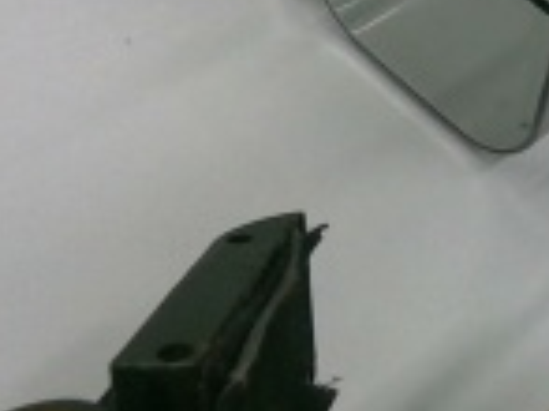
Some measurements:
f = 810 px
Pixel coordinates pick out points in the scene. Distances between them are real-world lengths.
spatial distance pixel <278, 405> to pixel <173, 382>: 0.7 inches
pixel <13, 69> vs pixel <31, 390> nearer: Pixel <31, 390>
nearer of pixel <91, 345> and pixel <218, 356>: Pixel <218, 356>
